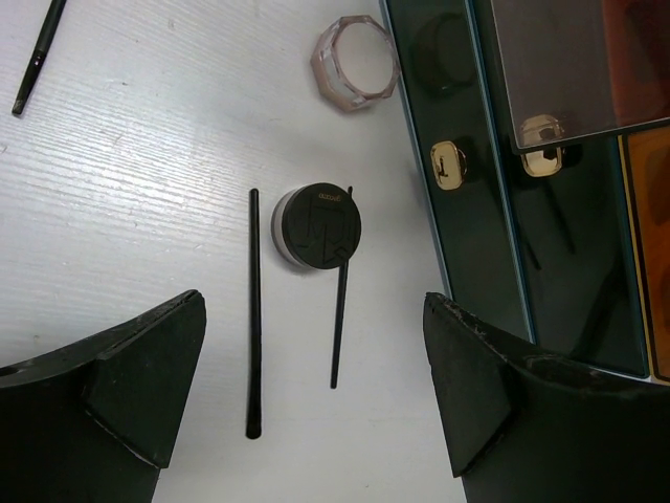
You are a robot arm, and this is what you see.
From fingertips to the compact, what's the distance (cm)? Number only.
14.7
